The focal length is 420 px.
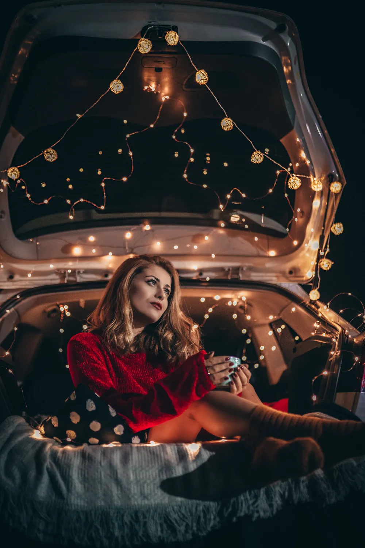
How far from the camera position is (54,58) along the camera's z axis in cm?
161

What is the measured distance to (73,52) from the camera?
1591 millimetres

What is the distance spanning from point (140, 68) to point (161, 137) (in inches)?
14.9

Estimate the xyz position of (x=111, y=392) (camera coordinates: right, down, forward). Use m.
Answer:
(-0.23, 0.39, 1.39)

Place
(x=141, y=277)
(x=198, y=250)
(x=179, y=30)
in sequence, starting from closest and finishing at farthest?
(x=179, y=30) < (x=141, y=277) < (x=198, y=250)

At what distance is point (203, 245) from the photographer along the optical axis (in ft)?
7.22

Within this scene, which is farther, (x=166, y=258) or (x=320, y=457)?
(x=166, y=258)

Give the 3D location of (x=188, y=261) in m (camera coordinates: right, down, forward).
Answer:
(0.03, -0.06, 2.17)

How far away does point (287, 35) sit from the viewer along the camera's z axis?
1627 mm

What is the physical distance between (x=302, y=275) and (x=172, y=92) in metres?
1.08

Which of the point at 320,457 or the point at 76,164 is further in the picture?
the point at 76,164

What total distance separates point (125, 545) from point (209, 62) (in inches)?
64.0

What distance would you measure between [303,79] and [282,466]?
1465 millimetres

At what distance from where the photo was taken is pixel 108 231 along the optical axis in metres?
2.18

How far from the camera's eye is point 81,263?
2.11 meters

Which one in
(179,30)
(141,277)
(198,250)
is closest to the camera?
(179,30)

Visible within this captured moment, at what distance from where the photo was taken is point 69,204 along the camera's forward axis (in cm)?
217

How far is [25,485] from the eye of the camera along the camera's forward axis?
1009mm

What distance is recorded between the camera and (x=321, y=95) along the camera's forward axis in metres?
2.74

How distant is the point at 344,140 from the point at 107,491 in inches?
111

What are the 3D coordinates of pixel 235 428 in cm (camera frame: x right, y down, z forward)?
(15, 44, 122)

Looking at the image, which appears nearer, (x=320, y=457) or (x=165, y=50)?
(x=320, y=457)

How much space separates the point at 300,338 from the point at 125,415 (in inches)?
39.9
